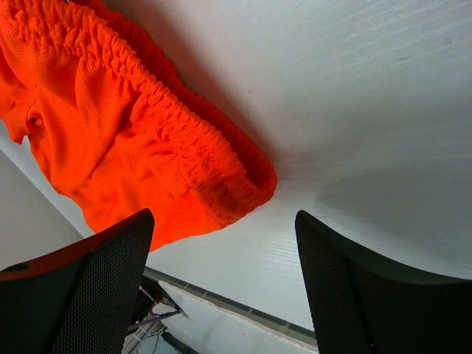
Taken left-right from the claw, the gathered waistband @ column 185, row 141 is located 0.8in left.
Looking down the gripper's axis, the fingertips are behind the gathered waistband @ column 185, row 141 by 1.2in.
